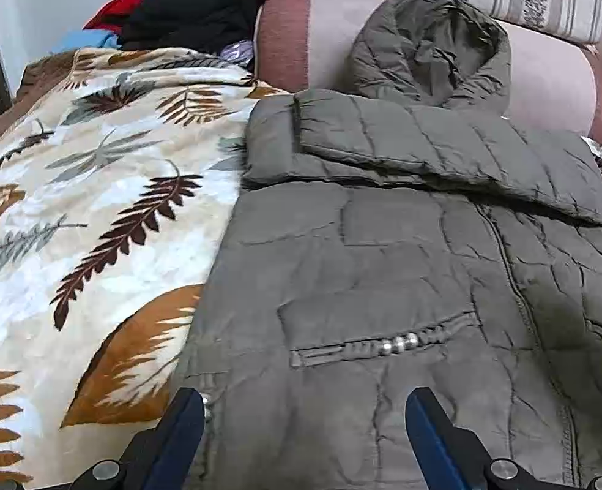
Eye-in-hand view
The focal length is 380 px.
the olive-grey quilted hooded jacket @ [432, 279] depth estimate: 0.278 meters.
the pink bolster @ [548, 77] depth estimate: 0.600 meters.
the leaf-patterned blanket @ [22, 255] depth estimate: 0.318 meters.
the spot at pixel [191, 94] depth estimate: 0.572 meters.
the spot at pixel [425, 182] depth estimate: 0.376 meters.
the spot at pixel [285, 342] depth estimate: 0.236 meters.
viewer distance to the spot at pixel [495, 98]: 0.540 meters.
